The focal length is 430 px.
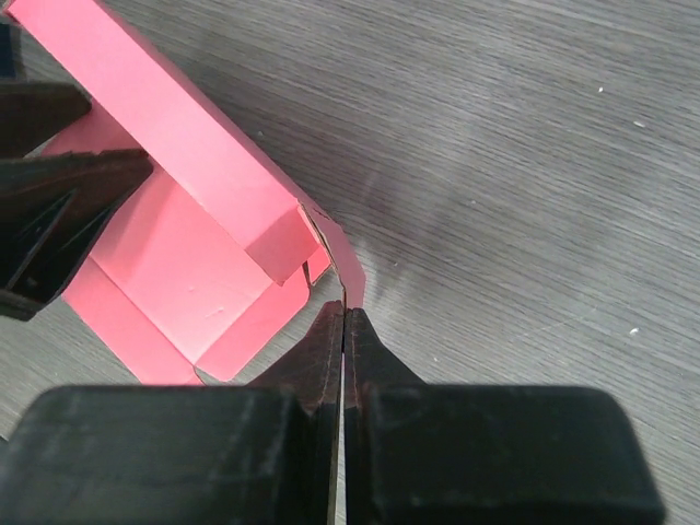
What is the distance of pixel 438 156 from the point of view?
207 millimetres

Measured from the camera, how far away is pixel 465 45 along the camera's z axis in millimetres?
196

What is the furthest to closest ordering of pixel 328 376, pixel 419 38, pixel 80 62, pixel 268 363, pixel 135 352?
pixel 268 363, pixel 135 352, pixel 419 38, pixel 80 62, pixel 328 376

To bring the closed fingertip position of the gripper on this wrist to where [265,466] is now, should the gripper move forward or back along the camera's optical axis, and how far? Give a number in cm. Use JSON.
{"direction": "back", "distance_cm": 11.6}

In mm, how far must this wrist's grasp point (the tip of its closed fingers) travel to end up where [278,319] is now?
75

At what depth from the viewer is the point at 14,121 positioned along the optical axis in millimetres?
195

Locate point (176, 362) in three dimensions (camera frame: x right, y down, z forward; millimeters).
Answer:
(-90, 52, 220)

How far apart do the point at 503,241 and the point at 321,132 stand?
0.351ft

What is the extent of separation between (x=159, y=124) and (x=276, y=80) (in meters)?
0.104

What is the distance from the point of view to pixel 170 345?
221 millimetres

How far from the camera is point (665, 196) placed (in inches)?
7.12

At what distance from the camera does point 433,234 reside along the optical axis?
213 mm

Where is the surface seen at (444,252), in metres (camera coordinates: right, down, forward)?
(0.046, -0.005, 0.212)

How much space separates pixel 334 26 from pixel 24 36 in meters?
0.211

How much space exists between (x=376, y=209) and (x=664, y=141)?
0.420 ft

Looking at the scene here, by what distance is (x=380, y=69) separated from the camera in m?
0.209

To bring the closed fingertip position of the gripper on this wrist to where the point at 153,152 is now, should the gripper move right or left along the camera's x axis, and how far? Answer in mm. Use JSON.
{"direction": "left", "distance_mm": 61}

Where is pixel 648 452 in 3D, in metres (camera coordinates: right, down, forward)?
(0.138, 0.089, 0.197)

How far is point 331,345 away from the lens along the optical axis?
103mm

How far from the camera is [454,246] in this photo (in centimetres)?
21.1

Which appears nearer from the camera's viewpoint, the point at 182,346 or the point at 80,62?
the point at 80,62

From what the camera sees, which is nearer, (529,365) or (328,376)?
(328,376)

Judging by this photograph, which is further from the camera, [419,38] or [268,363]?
[268,363]

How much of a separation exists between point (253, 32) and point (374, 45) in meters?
0.068

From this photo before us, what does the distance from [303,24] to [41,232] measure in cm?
15.5

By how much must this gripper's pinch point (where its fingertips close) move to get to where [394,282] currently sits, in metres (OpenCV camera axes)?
(0.025, -0.007, 0.073)

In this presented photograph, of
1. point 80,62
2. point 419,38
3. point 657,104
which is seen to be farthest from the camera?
point 419,38
